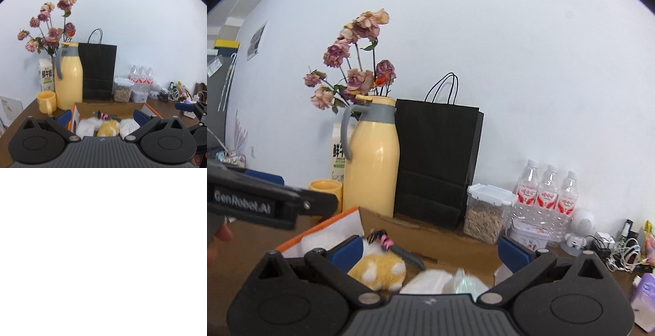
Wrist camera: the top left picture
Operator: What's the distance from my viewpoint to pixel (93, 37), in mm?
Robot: 568 millimetres
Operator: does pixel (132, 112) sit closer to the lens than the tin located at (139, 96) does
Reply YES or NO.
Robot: YES
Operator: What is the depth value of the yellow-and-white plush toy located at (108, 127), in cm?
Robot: 27.0 centimetres
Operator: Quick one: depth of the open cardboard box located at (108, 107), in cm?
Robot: 40.7 centimetres
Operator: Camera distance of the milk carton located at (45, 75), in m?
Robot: 0.453 metres
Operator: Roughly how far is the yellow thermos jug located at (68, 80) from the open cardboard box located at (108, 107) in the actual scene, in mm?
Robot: 207 millimetres
